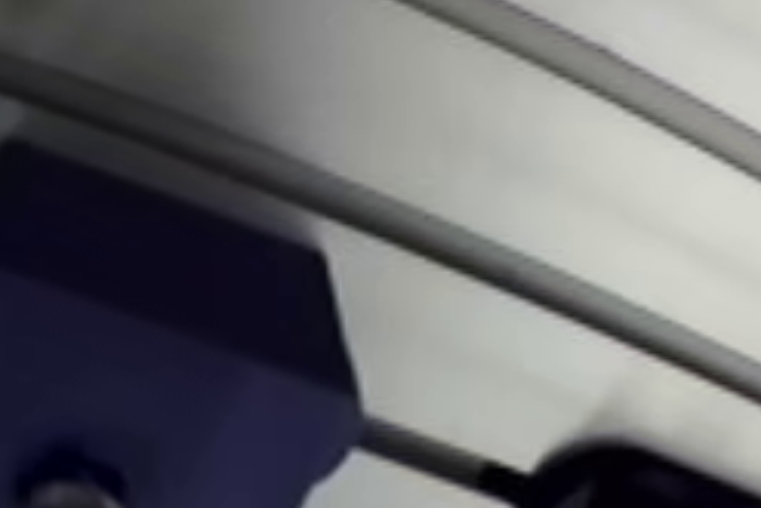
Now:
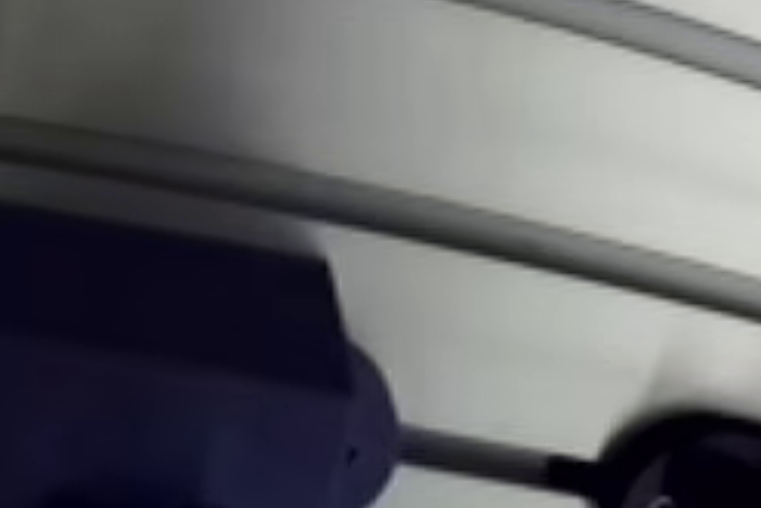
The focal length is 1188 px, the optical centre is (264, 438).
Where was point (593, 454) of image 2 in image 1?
[527, 467]
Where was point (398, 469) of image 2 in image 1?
[353, 453]
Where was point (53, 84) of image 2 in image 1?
[105, 46]
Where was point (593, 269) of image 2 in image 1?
[560, 302]
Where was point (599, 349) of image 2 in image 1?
[551, 376]
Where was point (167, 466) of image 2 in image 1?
[172, 428]
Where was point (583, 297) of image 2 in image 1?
[548, 326]
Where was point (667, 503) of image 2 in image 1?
out of view
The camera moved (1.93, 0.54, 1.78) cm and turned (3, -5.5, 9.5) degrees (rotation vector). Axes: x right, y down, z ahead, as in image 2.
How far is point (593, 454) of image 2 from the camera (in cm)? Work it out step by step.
Match in image 1: (527, 467)
Lens distortion: too large to triangulate
Depth by eye ≈ 26.0 cm
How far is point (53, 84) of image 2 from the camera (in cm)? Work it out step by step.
Match in image 1: (105, 46)
Lens distortion: too large to triangulate
Depth by eye ≈ 22.3 cm
